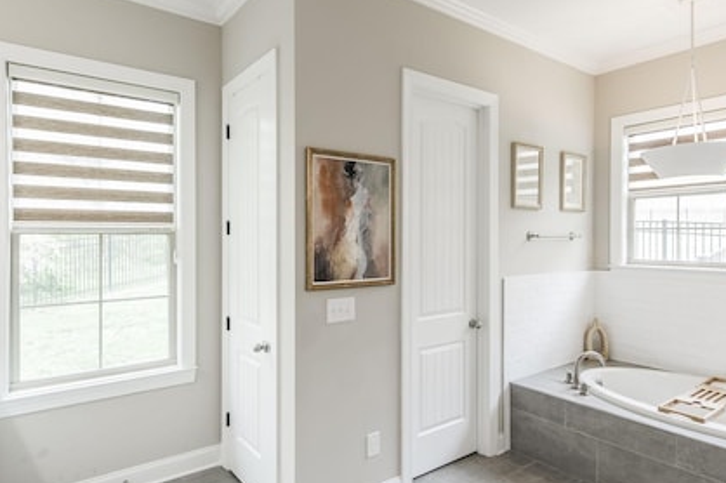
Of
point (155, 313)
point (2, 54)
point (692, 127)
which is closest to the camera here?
point (2, 54)

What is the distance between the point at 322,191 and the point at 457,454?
6.21 ft

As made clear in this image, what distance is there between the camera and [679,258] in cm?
340

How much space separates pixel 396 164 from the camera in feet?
8.10

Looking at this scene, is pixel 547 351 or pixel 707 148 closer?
pixel 707 148

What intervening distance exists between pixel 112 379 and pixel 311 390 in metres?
1.15

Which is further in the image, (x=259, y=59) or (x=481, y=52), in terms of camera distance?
(x=481, y=52)

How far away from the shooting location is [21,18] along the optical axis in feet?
7.38

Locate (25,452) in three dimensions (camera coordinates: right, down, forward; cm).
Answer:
(-166, 103, 228)

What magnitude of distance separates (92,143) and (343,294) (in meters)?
1.55

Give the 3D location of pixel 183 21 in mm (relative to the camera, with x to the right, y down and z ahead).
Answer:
(-1047, -1280, 2700)

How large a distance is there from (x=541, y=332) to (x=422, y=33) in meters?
2.14

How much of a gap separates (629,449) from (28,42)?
3723mm

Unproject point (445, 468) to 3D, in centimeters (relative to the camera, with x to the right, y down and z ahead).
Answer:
(50, 137, 285)

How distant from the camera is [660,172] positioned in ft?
8.66

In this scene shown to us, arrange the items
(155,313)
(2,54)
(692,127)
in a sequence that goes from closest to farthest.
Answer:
(2,54) → (155,313) → (692,127)

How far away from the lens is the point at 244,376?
2618mm

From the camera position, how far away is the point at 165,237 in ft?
8.93

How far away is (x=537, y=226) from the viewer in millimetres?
3307

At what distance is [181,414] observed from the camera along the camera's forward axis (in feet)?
8.95

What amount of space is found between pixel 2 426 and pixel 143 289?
0.89 metres

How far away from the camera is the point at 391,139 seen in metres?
2.45

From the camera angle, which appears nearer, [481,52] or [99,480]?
[99,480]
